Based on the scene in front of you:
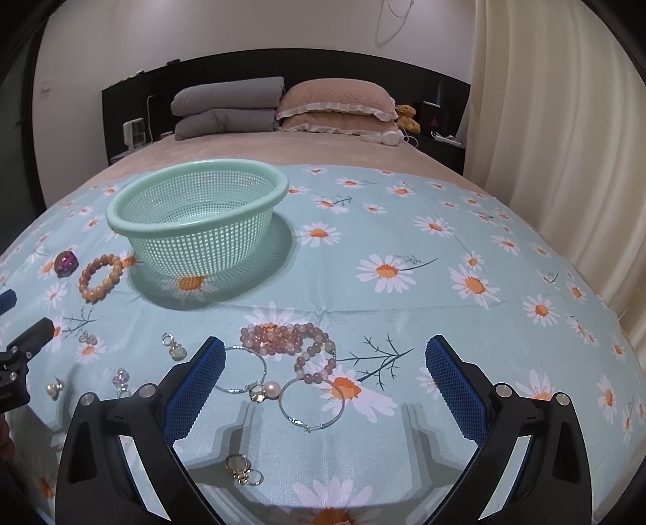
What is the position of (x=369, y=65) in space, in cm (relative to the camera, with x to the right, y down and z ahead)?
(32.3, -139.6, 125.9)

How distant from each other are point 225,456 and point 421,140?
5.429 ft

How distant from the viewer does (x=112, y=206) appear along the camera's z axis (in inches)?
7.18

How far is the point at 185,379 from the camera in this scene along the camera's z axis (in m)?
0.070

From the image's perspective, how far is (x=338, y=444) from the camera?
123 millimetres

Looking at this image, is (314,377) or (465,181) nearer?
(314,377)

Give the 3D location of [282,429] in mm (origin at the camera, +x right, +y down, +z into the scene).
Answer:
(-25, 99, 129)

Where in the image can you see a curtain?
(565,141)

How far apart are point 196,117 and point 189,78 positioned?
0.594 m

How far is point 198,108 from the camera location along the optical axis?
1.030m

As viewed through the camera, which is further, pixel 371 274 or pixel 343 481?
pixel 371 274

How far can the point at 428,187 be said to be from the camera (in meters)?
0.533

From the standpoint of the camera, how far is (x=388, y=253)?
0.926ft

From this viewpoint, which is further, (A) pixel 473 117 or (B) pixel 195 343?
(A) pixel 473 117

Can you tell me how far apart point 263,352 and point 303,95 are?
1.387 m

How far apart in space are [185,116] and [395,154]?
1.162 meters

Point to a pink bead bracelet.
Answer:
[291,337]

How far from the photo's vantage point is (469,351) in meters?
0.178

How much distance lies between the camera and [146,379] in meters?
0.138
